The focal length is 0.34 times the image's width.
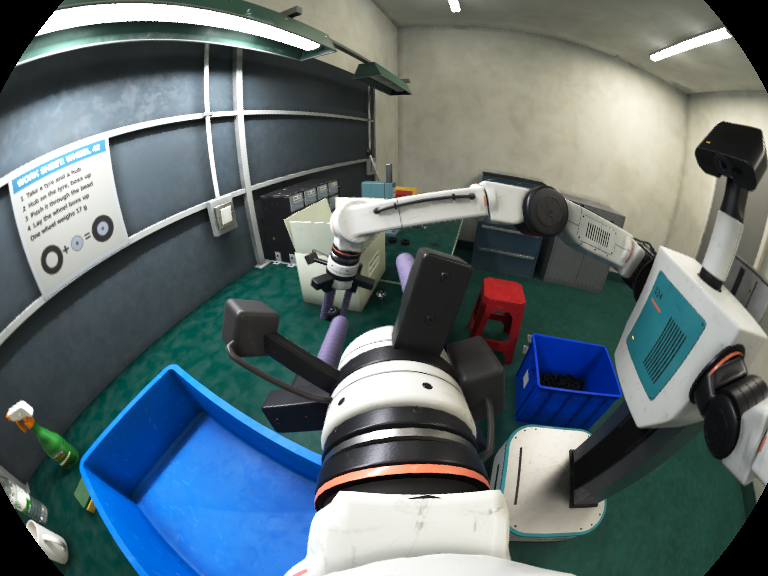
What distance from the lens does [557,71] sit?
1.568 metres

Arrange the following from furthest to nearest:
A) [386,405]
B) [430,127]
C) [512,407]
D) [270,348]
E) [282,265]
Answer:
1. [430,127]
2. [512,407]
3. [282,265]
4. [270,348]
5. [386,405]

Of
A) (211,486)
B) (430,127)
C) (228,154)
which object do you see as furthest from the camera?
(430,127)

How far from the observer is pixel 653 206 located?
69.10 inches

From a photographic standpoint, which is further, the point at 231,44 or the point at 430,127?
the point at 430,127

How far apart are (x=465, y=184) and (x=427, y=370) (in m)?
2.934

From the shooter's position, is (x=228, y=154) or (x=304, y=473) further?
(x=228, y=154)

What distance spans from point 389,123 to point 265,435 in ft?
9.098

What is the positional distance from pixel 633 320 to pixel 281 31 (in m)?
1.271

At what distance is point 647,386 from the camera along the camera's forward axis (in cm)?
29.3

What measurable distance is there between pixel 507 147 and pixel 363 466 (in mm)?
2978

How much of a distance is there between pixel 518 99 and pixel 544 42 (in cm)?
82.0

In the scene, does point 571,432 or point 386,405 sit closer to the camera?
point 386,405

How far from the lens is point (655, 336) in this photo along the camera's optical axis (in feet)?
0.994

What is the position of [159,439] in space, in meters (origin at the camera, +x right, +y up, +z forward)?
(-0.461, -0.311, 0.324)

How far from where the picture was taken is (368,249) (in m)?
0.761

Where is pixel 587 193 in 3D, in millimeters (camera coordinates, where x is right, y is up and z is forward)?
(2247, 1044, 2114)

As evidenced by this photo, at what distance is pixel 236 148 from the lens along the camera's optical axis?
789mm

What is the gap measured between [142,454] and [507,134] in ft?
10.646

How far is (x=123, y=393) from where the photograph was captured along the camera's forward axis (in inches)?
16.76

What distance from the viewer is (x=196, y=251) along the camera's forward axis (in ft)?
2.442

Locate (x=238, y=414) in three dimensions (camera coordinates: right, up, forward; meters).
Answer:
(-0.217, -0.189, 0.314)

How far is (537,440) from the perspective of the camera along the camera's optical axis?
80.8cm
